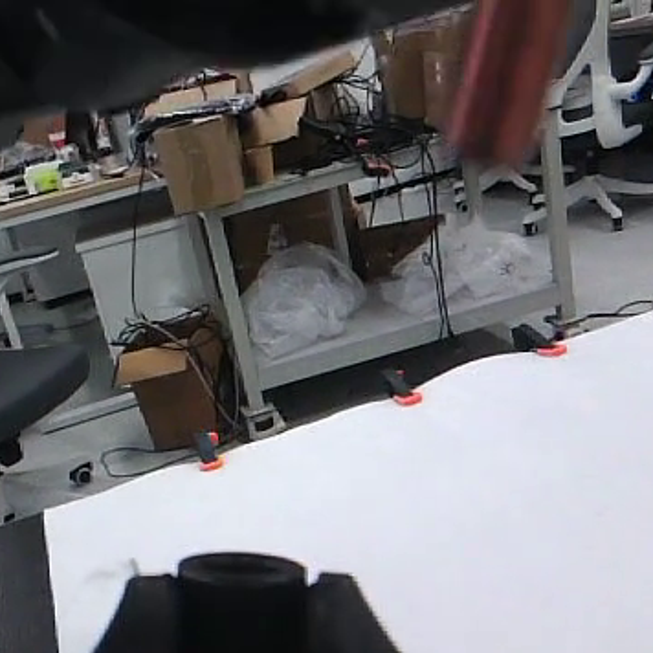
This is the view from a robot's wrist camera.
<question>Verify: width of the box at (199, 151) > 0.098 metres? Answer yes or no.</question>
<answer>yes</answer>
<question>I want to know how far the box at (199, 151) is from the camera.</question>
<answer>2.13 metres</answer>
